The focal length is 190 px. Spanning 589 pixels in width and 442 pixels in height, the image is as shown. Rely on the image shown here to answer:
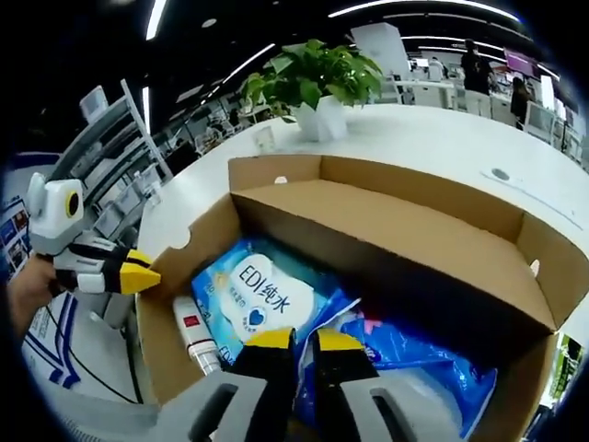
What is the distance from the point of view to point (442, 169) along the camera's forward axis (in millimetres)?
258

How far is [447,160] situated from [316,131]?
352mm

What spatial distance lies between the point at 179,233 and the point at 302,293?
38.5cm

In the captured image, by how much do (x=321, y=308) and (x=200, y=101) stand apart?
6454mm

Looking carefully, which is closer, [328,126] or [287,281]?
[287,281]

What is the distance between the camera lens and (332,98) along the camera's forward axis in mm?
412

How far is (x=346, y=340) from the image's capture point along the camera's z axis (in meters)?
0.089

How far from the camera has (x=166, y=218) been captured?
1.720ft

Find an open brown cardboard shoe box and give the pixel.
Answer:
(386, 221)

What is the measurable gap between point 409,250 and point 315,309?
7.9 cm

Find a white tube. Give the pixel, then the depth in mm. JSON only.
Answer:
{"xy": [193, 331], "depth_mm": 144}

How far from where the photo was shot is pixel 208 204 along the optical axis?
0.443 metres

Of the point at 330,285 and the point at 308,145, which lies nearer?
the point at 330,285

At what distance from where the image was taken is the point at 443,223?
5.57 inches

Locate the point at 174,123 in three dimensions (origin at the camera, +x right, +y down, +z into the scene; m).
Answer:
(-3.755, -3.306, 4.032)

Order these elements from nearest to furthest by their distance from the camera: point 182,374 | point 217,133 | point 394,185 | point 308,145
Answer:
1. point 182,374
2. point 394,185
3. point 308,145
4. point 217,133

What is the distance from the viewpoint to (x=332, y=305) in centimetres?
12.2

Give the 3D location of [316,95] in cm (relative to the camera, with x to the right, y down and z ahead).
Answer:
(2.7, -29.6, 32.7)

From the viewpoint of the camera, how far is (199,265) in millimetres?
198
